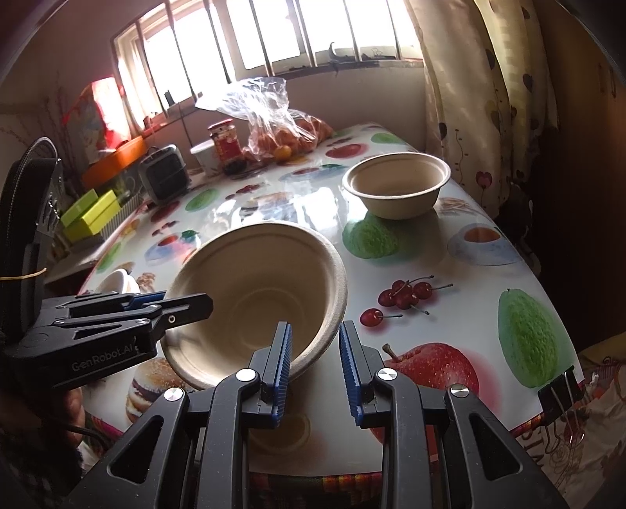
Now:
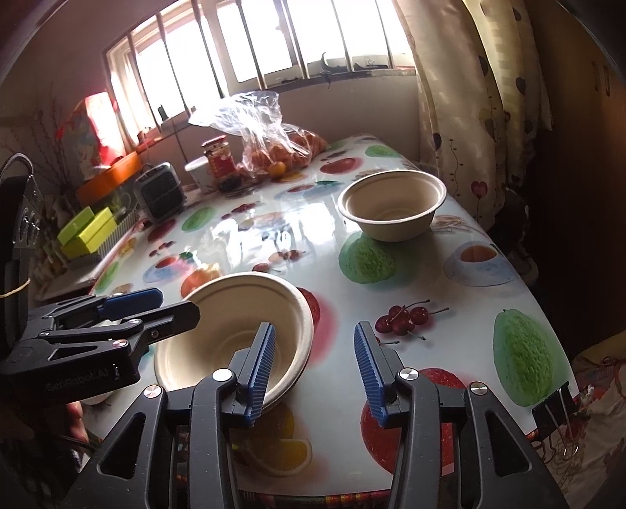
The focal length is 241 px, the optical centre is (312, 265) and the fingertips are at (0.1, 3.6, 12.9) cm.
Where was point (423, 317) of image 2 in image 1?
[426, 292]
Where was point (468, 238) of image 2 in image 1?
[473, 220]
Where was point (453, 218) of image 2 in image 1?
[457, 201]
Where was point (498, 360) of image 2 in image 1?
[503, 338]
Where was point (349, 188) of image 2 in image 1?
[354, 168]
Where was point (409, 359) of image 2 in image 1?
[413, 332]
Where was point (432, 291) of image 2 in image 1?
[436, 268]
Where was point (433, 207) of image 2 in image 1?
[437, 185]
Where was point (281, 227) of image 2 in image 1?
[284, 206]
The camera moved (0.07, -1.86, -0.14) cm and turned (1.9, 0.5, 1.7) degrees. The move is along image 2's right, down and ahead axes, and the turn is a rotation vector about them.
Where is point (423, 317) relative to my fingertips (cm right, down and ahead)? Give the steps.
Same point in image 1: (426, 292)
Lens distortion: too large to triangulate
Depth by eye ≈ 19.2 cm
Right of the camera ≈ 9.7 cm
Down from the camera ≈ 4.5 cm
From the fingertips = (right, down, depth) − fingertips = (9.7, 4.5, 19.2) − (0.1, 3.6, 12.9) = (9.6, 0.9, 6.3) cm
If I closed now, would that point be between the fingertips? no
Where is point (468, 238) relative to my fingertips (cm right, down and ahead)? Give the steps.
Same point in image 1: (473, 220)
Lens distortion: too large to triangulate
Depth by eye ≈ 23.8 cm
Right of the camera ≈ 18.3 cm
Down from the camera ≈ -3.2 cm
From the fingertips = (right, down, depth) − fingertips = (18.3, -3.2, 23.8) − (0.1, 3.6, 12.9) = (18.2, -6.8, 10.9) cm
If I closed now, would that point be between the fingertips? no
